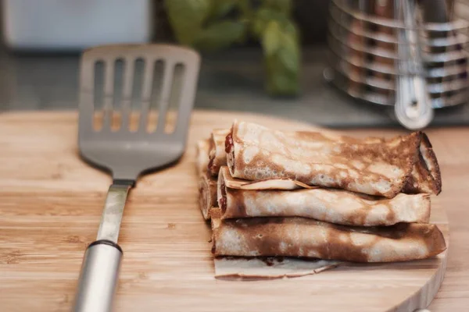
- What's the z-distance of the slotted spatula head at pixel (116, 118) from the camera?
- approx. 86.2 centimetres
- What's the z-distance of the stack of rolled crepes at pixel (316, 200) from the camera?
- approx. 67.9 centimetres
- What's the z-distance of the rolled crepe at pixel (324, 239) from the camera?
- approx. 67.4 centimetres
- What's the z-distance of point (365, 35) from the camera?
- approx. 93.9 centimetres
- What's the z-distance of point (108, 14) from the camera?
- approx. 103.4 centimetres
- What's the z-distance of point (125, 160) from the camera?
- approx. 77.9 centimetres
